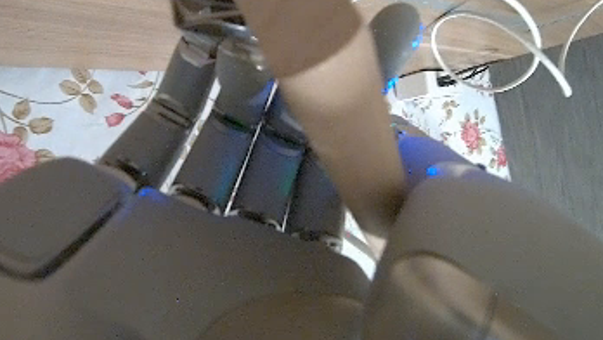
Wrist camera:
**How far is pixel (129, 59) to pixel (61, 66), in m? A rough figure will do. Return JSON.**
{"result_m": 0.07}

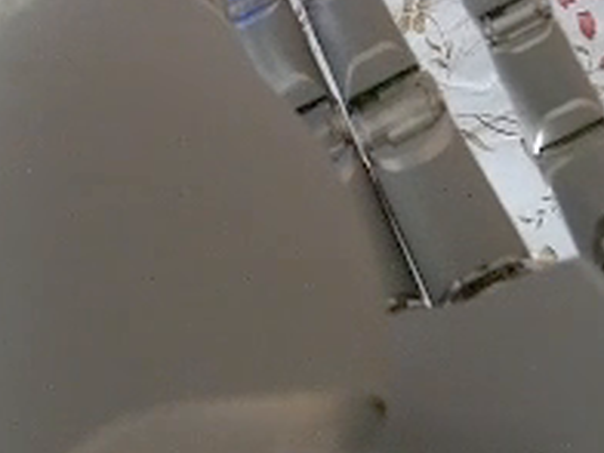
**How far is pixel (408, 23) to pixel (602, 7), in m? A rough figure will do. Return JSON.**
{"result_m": 0.19}

